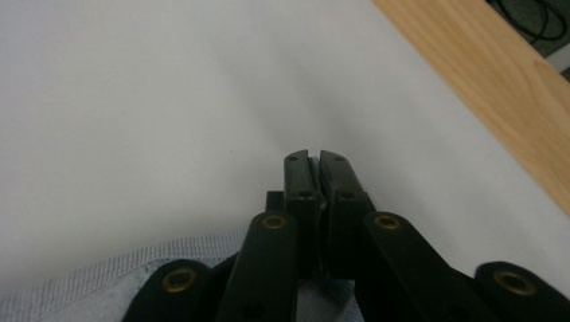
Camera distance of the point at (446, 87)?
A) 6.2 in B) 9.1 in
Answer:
A
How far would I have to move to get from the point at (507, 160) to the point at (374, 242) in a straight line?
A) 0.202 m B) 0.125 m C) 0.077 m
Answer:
B
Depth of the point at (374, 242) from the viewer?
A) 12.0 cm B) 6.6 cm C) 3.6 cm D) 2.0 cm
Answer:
B
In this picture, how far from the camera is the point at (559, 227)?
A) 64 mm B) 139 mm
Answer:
B
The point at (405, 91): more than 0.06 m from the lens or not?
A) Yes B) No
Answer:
A
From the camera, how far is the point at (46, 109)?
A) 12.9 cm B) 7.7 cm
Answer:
A
